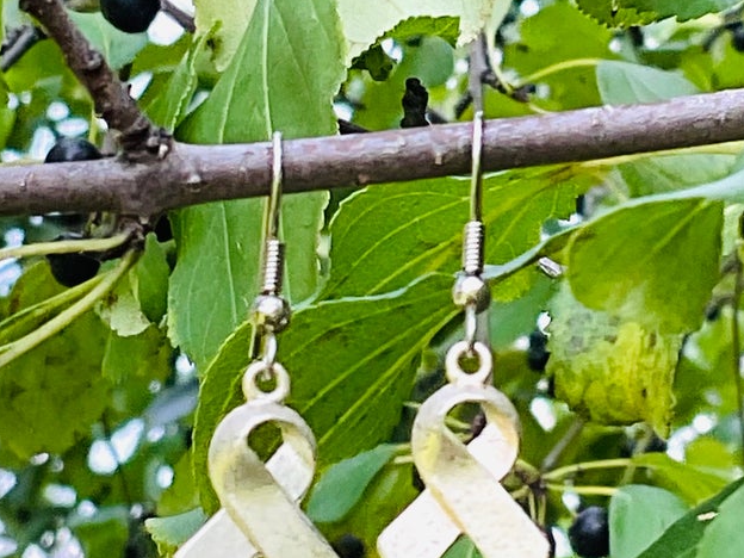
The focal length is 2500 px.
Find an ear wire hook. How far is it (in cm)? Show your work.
Position in the image: (475, 229)
Edges: (471, 371), (478, 37)
Apparent size = √((478 - 471)² + (371 - 37)²) = 334 px
True size ≈ 2.7 cm
Distance = focal length · true size / apparent size = 2500 · 2.7 / 334 = 20.2 cm
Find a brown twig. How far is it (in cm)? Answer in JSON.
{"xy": [252, 161], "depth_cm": 21.3}
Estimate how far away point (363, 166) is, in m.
0.211
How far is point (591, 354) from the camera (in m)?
0.280
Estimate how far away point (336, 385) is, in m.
0.216
